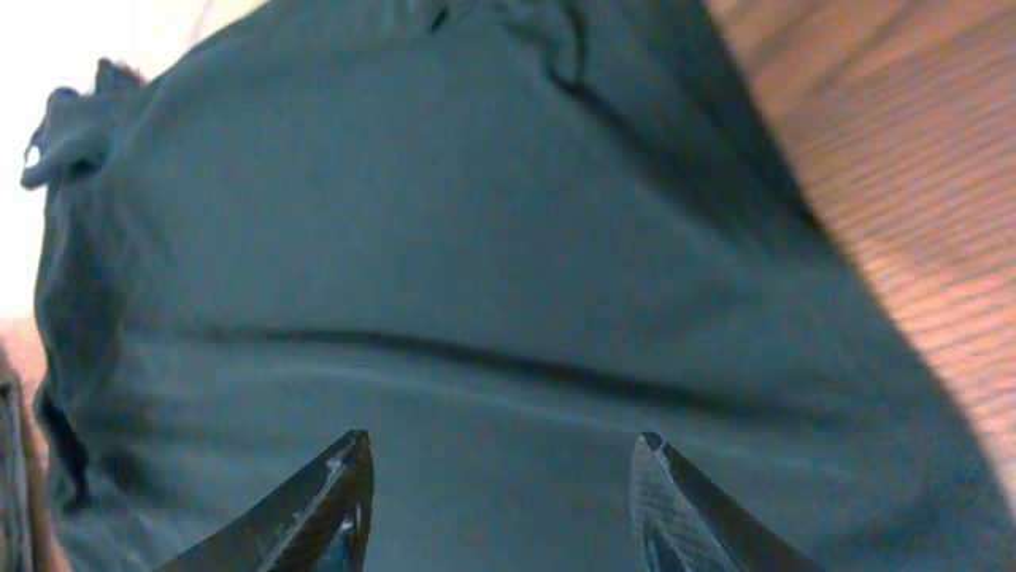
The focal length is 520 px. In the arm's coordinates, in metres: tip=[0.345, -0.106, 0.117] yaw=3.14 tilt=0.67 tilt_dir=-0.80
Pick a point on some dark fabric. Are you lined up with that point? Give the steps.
Dark fabric: at (432, 228)
Where the gripper would land if it went straight down: (660, 381)
Gap right in the image ≈ -0.114 m
Gap up in the image ≈ 0.069 m
Image right, in the arm's axes = (cos(yaw), sin(yaw)) = (cos(3.14), sin(3.14)) = (-1.000, 0.002)
Image up, in the arm's axes = (-sin(yaw), cos(yaw)) = (-0.002, -1.000)
Move = gap right · image right + gap up · image up = -0.114 · (-1.000, 0.002) + 0.069 · (-0.002, -1.000) = (0.114, -0.069) m
New position = tip + move = (0.345, -0.106) + (0.114, -0.069) = (0.459, -0.175) m
Distance to move = √(0.114² + (-0.069)²) = 0.133 m
Lined up (within 0.02 m)? 0.133 ≥ 0.02, so no
